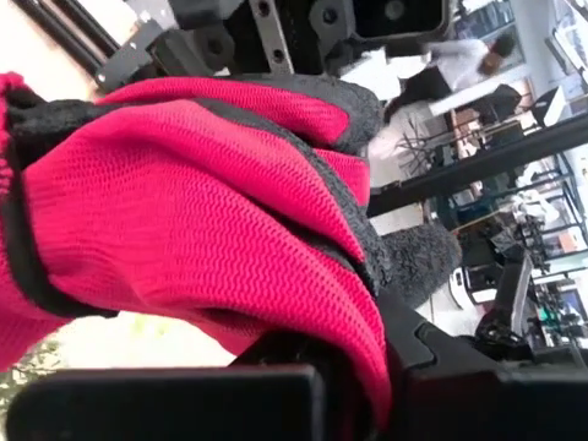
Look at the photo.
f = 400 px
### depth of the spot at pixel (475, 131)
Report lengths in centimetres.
about 510.7 centimetres

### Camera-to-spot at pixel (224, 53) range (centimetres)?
about 18.8 centimetres

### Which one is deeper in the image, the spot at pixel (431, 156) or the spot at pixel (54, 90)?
the spot at pixel (431, 156)

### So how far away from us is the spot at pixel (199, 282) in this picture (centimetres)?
about 7.0 centimetres

